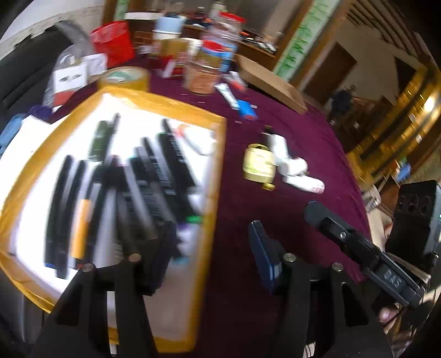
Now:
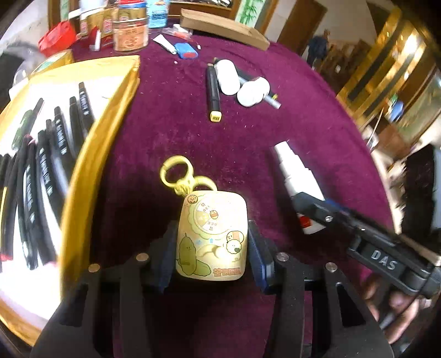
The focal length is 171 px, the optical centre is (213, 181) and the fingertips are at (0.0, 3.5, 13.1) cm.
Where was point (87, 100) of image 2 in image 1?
[178, 146]
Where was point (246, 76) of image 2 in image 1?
[291, 154]
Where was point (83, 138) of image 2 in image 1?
[186, 187]
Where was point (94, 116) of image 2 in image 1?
[190, 167]
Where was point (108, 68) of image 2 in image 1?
[194, 117]
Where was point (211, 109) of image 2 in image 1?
[266, 181]
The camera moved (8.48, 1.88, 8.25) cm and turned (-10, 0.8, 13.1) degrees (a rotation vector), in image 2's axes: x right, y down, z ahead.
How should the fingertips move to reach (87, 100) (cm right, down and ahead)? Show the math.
Same point in image 1: (178, 146)
Lens distortion: too large to triangulate
Estimated depth ~ 14.3 cm
Right of the camera ~ -14.9 cm
Down from the camera ~ -9.5 cm
From the fingertips = (right, down, depth) - fingertips = (-14.9, -9.5, 14.3) - (0.0, 3.5, 13.1) = (-14.9, -13.0, 1.2) cm
Between the fingers? no
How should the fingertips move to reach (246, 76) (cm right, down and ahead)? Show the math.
Same point in image 1: (291, 154)
Lens distortion: too large to triangulate
Estimated depth ~ 25.9 cm
Right of the camera ~ 6.0 cm
Down from the camera ~ -18.8 cm
From the fingertips = (right, down, depth) - fingertips = (6.0, -18.8, 25.9) - (0.0, 3.5, 13.1) = (6.0, -22.3, 12.8) cm
Between the fingers? no
